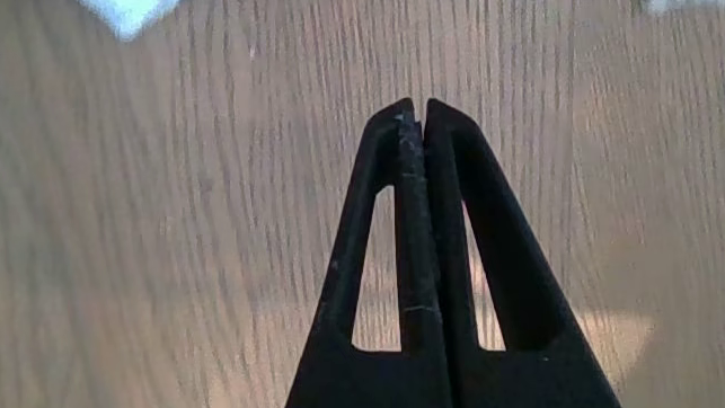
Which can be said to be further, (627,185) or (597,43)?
(627,185)

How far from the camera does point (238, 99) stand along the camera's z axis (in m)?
0.330

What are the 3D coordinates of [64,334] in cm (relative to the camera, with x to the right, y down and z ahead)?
(-15.1, 6.6, 37.5)

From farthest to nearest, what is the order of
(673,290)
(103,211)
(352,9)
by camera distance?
(673,290), (103,211), (352,9)

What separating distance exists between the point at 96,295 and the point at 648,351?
29.2 cm

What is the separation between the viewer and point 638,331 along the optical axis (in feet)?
1.312

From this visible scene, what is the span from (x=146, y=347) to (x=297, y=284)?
8.6 centimetres

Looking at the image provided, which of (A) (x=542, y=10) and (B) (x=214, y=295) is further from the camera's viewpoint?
(B) (x=214, y=295)

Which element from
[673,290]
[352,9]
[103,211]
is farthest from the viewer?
[673,290]

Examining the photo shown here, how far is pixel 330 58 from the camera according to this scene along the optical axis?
324 millimetres

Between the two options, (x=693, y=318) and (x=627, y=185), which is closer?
(x=627, y=185)

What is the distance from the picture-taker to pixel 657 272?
0.384 metres

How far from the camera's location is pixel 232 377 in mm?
395

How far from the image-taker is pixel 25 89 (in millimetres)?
320

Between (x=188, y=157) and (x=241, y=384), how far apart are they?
13.2 centimetres

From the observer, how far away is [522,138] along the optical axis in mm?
347

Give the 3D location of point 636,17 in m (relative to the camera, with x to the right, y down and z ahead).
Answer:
(0.121, -0.083, 0.324)

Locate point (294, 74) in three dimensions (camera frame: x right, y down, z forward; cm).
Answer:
(-3.1, -5.7, 32.6)

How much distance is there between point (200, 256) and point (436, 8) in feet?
0.537

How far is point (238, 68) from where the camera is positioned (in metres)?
0.323

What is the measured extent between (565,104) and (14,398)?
1.043 ft

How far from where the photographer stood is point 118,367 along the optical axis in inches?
15.23

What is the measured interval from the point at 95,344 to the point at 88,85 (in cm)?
13.8
